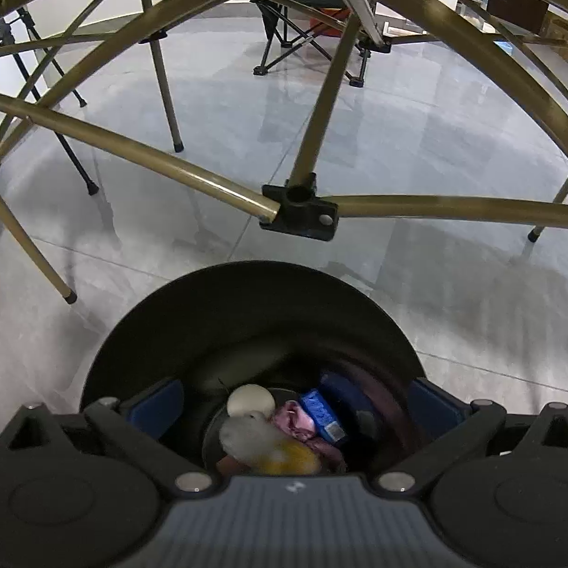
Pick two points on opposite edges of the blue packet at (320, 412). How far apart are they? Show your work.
Physical span ≈ 7.3 cm
Edges: (308, 391), (338, 444)
Span in pixels = √((338 − 308)² + (444 − 391)²) = 61 px
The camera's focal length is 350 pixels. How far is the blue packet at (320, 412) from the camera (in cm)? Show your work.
Depth = focal length × physical span / span in pixels = 350 × 7.3 / 61 = 41.9 cm
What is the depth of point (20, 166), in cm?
75.0
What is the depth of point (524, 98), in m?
0.092
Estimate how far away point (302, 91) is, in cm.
87.3
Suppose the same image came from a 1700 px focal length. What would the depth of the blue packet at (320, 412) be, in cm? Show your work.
Depth = focal length × physical span / span in pixels = 1700 × 7.3 / 61 = 203.4 cm
